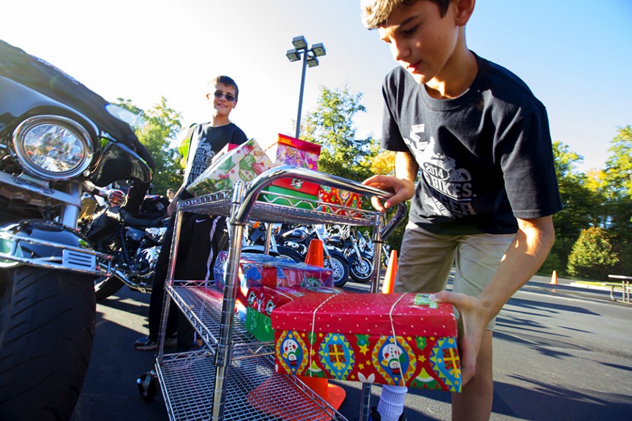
Give me the longest visible dimension of the sneaker at column 153, row 344. Give it in metres. Answer: It measures roughly 0.24 m.
Which object is physically larger, the boy wearing sunglasses at column 195, row 225 or the orange traffic cone at column 318, row 382? Answer: bigger is the boy wearing sunglasses
